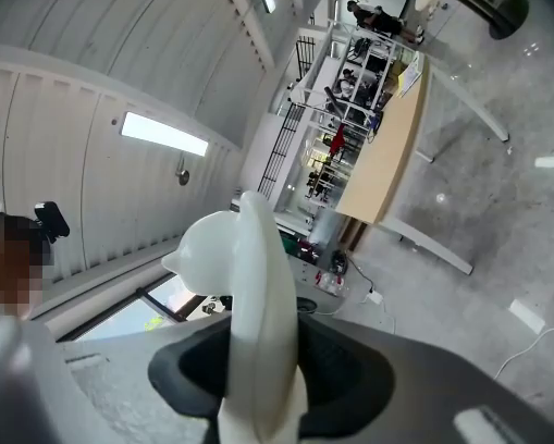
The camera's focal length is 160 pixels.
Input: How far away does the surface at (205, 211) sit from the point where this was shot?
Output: roughly 311.6 cm
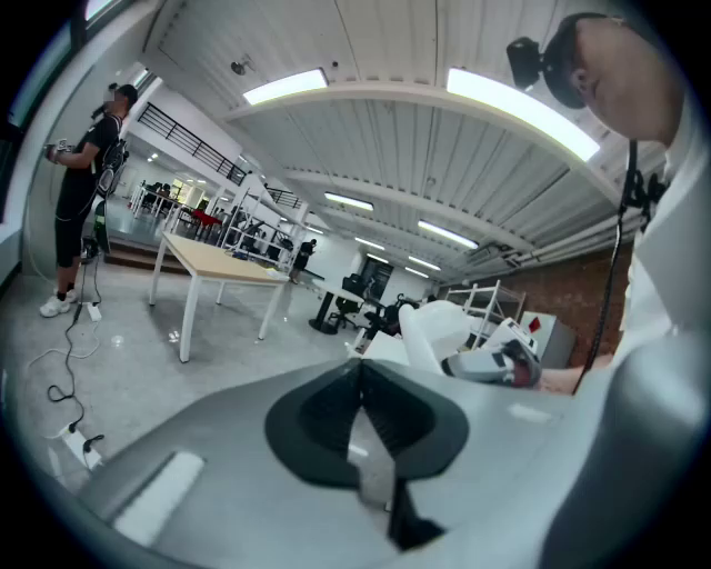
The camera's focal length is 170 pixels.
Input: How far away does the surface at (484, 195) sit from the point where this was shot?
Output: roughly 185.9 cm
